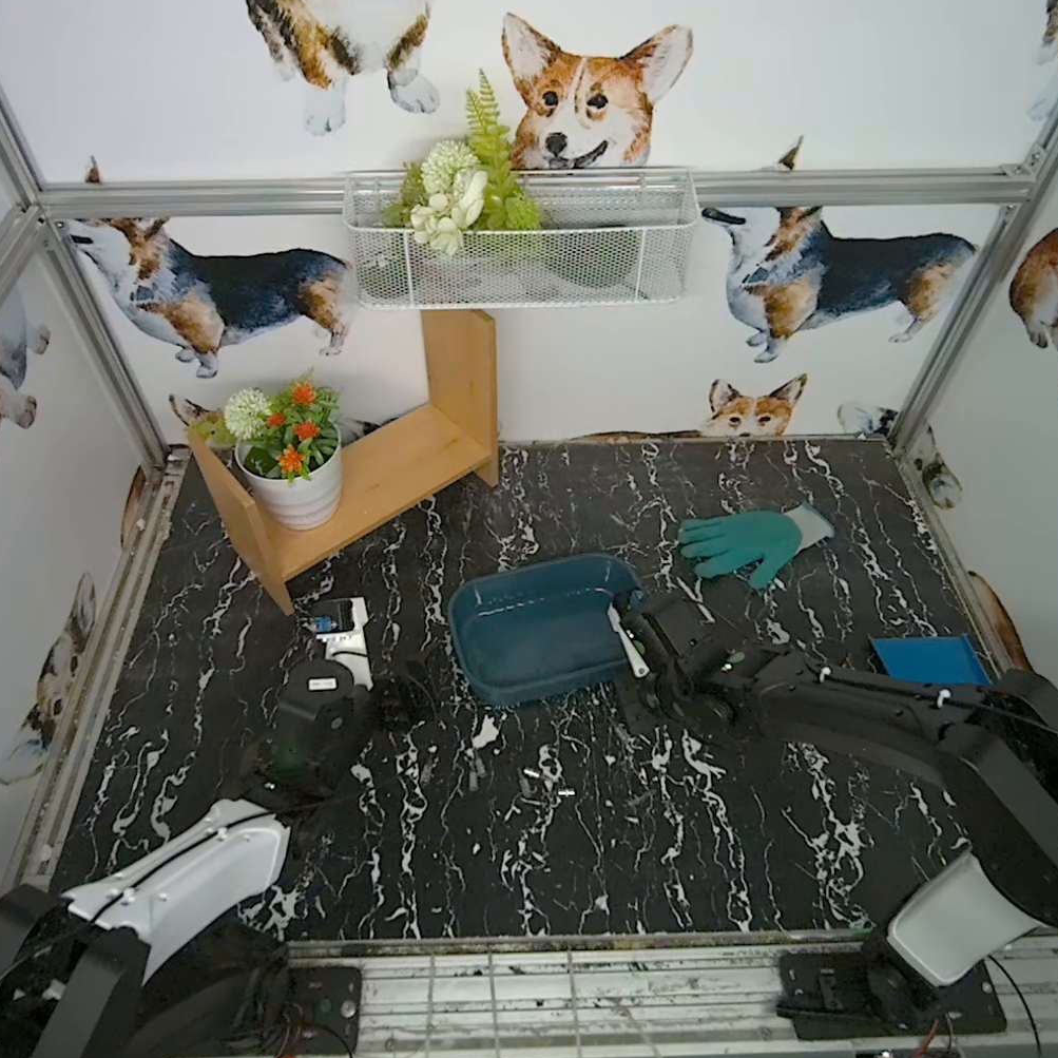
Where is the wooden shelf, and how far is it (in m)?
(401, 460), 1.162 m
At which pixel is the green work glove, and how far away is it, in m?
(768, 543), 1.101 m
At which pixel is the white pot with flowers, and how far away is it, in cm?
(287, 441), 94.4 cm
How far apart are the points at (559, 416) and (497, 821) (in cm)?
63.5
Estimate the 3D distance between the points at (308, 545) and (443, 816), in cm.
38.3
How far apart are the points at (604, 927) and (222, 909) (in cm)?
41.0
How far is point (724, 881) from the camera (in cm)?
83.3
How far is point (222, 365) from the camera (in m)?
1.156
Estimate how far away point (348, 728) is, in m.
0.696
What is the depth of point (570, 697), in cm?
96.8
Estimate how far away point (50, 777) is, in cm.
95.5
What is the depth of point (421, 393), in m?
1.204
